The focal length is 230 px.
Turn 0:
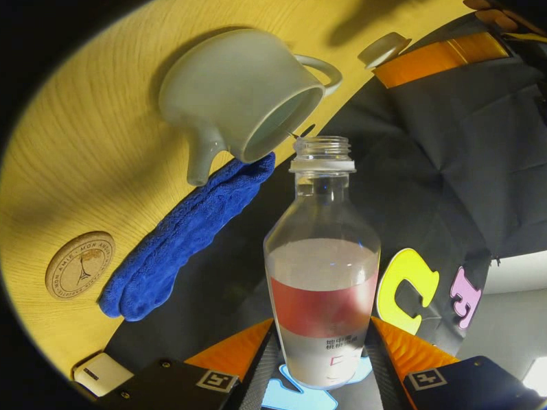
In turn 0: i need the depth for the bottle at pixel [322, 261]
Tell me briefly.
That's 82 mm.

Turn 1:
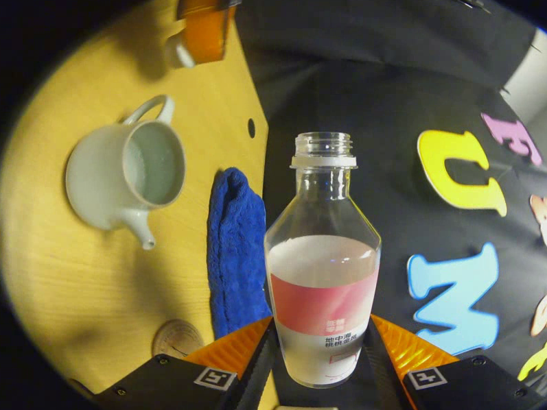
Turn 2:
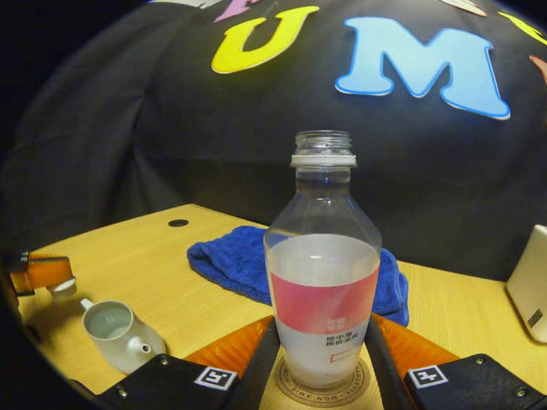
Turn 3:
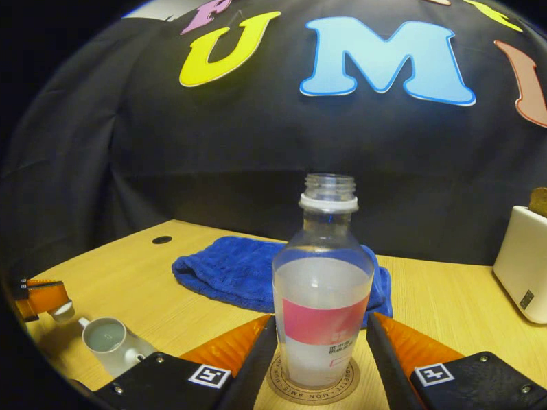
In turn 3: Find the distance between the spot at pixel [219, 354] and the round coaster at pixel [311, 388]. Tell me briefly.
Looks like 104 mm.

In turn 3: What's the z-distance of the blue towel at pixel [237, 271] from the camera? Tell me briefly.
It's roughly 307 mm from the lens.

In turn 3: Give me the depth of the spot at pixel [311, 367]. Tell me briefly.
Around 106 mm.

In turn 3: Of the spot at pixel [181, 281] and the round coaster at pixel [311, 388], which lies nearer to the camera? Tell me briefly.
That's the round coaster at pixel [311, 388].

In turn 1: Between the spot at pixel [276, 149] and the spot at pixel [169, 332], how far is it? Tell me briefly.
About 589 mm, straight-line.

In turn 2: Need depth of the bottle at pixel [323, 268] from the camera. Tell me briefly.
Roughly 81 mm from the viewpoint.

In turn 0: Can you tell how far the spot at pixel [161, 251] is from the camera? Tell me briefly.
235 mm.

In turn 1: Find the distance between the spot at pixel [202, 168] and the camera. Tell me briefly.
It's 314 mm away.

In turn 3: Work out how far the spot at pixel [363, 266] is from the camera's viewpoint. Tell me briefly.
Somewhere near 98 mm.

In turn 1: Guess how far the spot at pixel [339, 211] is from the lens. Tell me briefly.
Roughly 93 mm.

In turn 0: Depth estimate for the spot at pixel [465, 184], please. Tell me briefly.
Close to 721 mm.

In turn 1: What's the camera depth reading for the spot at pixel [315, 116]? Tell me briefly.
Depth: 637 mm.

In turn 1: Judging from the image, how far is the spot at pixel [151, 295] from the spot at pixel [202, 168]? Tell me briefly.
211 mm or so.

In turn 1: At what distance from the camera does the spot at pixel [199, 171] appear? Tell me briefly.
I'd estimate 308 mm.

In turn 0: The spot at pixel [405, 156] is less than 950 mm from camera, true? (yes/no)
Yes

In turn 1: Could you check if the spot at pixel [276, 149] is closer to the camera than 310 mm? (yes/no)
No

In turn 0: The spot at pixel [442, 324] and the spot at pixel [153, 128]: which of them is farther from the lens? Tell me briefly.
That's the spot at pixel [442, 324].

